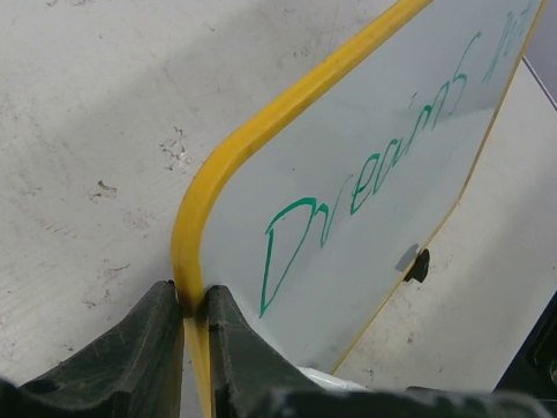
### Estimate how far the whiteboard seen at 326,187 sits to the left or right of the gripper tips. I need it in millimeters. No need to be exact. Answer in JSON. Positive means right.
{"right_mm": 47}

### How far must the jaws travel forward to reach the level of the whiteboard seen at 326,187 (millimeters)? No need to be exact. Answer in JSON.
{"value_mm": 48}

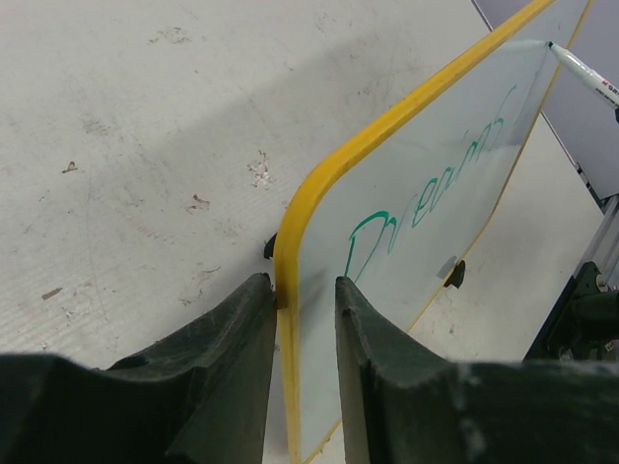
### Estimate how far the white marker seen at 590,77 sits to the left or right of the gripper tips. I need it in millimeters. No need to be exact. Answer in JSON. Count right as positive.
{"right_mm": 183}

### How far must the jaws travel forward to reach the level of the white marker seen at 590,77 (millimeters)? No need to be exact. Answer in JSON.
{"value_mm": 176}

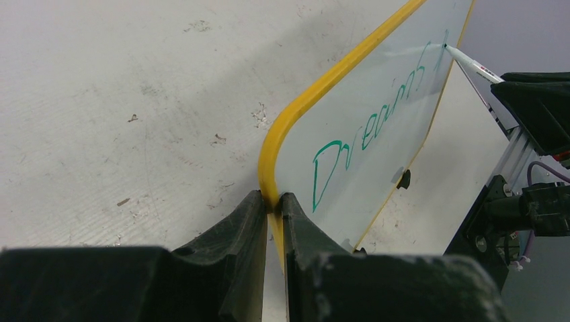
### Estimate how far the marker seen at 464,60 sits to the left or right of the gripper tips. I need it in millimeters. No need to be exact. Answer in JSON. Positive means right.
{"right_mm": 187}

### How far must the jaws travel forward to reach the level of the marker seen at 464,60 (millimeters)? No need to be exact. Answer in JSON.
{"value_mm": 189}

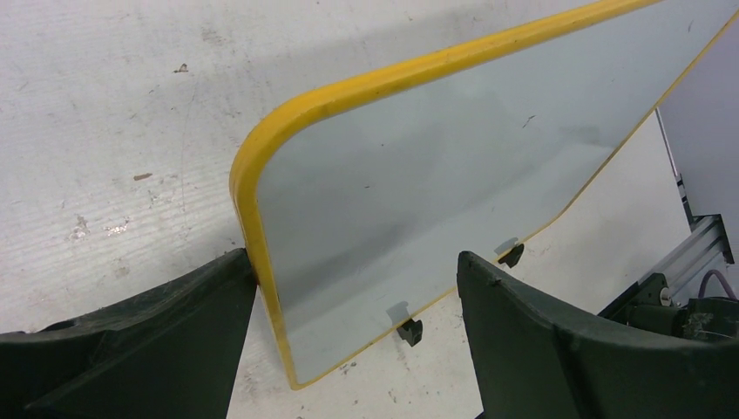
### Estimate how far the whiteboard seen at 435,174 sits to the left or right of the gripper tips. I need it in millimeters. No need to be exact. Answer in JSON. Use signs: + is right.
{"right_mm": 32}

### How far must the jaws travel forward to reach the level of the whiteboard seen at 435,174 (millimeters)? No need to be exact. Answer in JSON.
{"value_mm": 29}

